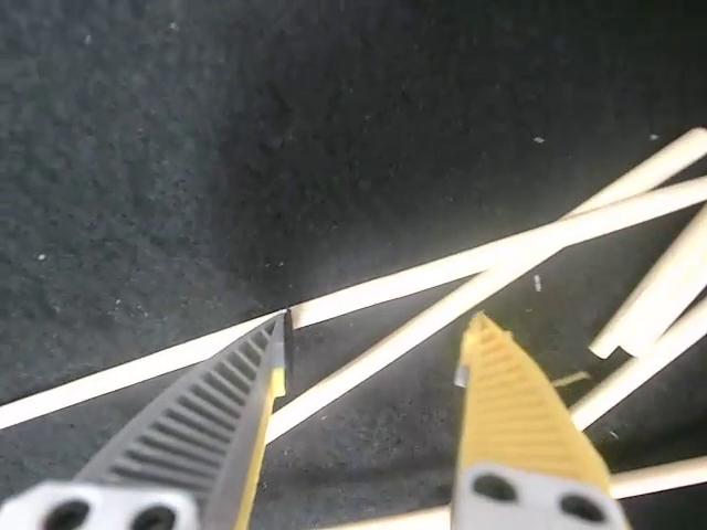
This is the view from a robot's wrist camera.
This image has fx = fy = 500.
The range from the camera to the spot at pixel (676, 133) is 112 millimeters.
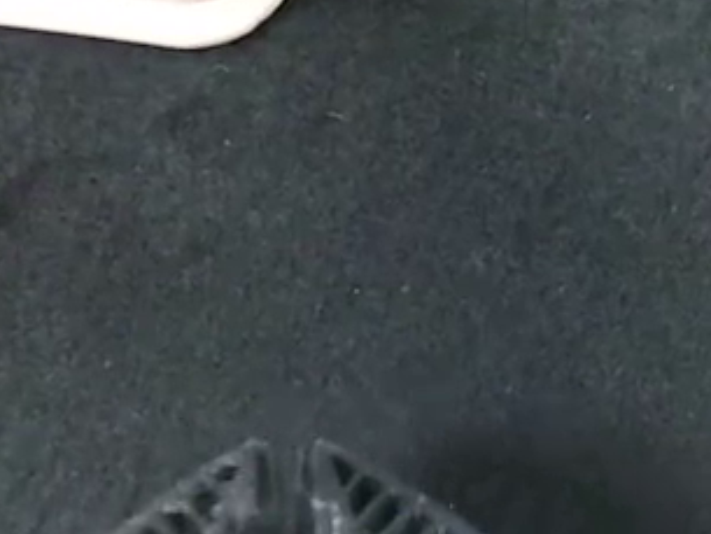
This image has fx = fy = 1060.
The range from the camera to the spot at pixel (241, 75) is 175 millimeters.
